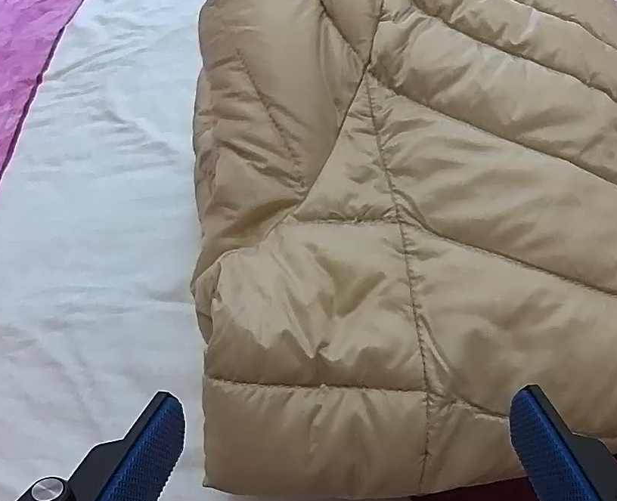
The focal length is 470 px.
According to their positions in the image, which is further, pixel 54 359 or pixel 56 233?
pixel 56 233

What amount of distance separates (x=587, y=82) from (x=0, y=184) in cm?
41.1

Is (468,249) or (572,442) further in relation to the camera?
(468,249)

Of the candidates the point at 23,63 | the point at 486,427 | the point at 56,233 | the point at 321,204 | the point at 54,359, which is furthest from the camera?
the point at 23,63

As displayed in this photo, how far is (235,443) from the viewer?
0.119m

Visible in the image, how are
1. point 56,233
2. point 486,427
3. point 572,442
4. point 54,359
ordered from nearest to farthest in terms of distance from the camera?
point 572,442 < point 486,427 < point 54,359 < point 56,233

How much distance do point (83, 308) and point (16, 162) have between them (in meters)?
0.192

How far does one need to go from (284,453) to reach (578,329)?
0.309ft

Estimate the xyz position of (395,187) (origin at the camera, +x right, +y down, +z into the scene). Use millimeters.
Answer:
(28, -20, 146)

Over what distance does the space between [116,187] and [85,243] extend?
4.7 cm

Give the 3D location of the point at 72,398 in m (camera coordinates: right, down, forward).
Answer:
(-0.124, 0.074, 0.207)

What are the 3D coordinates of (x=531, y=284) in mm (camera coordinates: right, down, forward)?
(67, 10, 126)

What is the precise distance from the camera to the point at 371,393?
0.122 meters

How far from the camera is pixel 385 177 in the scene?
14.8 cm

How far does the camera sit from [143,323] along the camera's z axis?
230 mm

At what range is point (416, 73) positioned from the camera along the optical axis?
15.6 centimetres

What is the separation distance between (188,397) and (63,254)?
135 millimetres

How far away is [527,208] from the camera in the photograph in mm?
135

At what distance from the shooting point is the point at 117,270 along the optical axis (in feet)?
0.825

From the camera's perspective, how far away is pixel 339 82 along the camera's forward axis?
15.8cm

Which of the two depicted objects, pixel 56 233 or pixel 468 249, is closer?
pixel 468 249

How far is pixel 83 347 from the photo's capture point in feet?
0.734

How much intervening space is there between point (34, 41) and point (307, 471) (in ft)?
2.071
